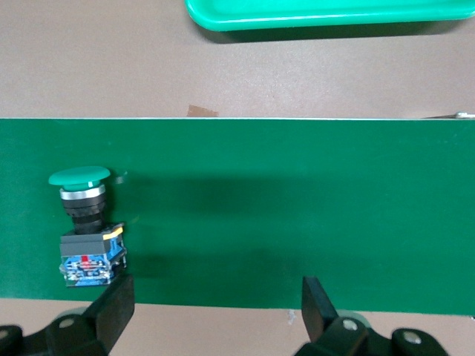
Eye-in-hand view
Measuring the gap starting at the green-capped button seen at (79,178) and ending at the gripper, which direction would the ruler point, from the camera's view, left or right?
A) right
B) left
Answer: A)
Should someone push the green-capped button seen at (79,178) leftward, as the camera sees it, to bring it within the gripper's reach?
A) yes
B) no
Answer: B)
